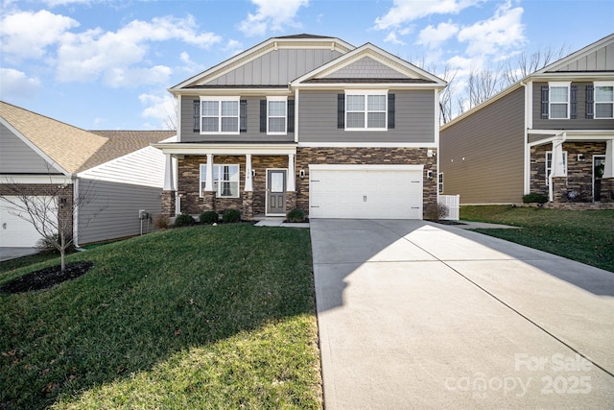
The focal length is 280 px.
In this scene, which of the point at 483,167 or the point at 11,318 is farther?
the point at 483,167

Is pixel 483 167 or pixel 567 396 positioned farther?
pixel 483 167

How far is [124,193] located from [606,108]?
24.2m

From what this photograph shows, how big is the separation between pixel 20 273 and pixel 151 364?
17.2 feet

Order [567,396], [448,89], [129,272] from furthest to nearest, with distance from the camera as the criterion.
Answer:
[448,89] → [129,272] → [567,396]

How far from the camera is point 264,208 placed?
13422 mm

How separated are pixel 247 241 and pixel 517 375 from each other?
19.6ft

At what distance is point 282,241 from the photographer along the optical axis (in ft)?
24.5

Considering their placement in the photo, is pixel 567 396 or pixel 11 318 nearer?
pixel 567 396

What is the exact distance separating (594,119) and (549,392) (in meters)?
17.1

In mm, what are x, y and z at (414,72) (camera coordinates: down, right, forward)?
(-5994, 4886, 12781)

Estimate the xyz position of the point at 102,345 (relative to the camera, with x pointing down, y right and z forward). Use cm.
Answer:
(162, -237, 327)

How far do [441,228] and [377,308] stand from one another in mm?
6764

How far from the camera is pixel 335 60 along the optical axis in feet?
42.1

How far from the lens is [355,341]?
10.4ft

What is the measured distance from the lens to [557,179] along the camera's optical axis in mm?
12477

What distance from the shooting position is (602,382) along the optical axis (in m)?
2.49

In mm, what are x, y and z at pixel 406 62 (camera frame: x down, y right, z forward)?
(-6405, 4479, 12734)

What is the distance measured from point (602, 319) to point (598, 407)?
1.86 meters

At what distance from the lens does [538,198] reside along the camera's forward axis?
1309cm

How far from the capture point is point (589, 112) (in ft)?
44.6

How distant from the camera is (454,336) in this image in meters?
3.21

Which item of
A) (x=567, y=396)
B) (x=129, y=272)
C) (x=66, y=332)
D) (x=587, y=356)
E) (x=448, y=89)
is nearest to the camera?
(x=567, y=396)
